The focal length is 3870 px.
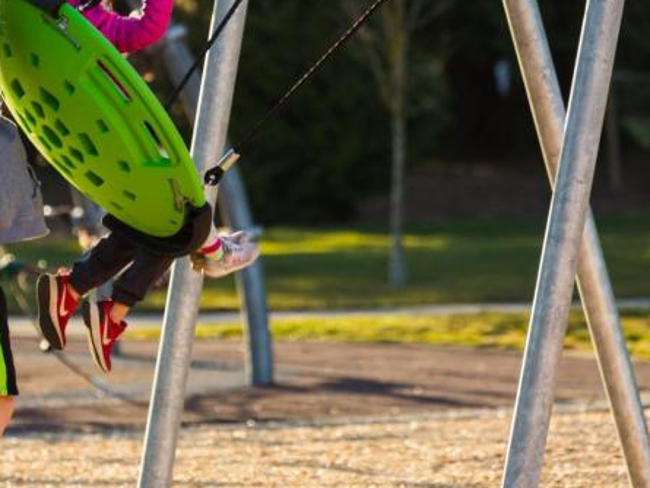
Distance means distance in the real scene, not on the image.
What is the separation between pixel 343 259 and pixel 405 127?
11.7 meters

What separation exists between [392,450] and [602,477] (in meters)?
2.28

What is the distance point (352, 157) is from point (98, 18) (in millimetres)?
43266

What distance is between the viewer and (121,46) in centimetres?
1041

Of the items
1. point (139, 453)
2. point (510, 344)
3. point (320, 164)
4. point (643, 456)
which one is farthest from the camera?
point (320, 164)

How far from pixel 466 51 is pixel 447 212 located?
4.06 meters

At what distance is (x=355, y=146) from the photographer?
53.5 m

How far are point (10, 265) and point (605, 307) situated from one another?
373 inches

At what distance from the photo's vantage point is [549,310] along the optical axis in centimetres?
969

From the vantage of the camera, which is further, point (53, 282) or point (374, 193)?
point (374, 193)

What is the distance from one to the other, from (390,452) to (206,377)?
7.33 m

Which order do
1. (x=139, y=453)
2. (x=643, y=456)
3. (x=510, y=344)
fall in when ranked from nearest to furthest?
1. (x=643, y=456)
2. (x=139, y=453)
3. (x=510, y=344)

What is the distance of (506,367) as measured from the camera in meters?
24.3

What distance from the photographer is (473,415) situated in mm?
19100

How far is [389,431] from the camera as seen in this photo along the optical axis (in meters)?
17.9

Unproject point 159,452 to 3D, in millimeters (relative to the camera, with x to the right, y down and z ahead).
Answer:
(-510, 644, 11971)

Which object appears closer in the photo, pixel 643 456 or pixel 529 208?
pixel 643 456

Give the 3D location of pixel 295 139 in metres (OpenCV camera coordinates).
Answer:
(-0.40, -1.44, 53.49)

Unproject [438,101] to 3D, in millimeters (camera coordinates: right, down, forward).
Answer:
(1658, -2072, 56342)

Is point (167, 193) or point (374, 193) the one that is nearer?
point (167, 193)

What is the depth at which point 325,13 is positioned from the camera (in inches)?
2079

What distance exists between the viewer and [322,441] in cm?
1747

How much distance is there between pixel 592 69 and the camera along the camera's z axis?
32.4 ft
